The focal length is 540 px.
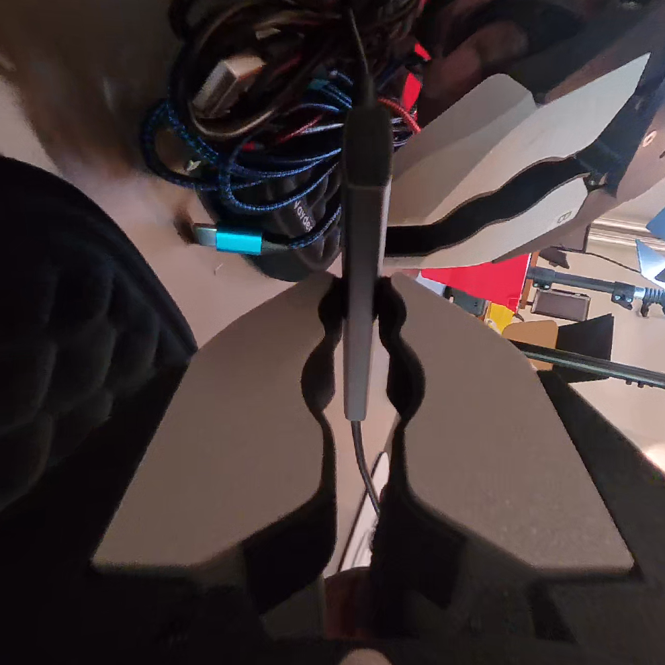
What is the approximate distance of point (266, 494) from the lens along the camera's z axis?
0.074 metres

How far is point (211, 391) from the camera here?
0.091 m

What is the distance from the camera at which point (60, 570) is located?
66 millimetres

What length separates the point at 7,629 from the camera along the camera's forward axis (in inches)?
2.39

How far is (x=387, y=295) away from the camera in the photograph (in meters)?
0.117

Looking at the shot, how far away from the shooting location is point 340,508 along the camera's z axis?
48.5 cm

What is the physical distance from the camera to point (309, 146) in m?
0.169

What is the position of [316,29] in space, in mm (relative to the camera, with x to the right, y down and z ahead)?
(-3, -77, 134)

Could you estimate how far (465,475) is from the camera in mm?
75

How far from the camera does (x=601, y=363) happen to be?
1684 mm
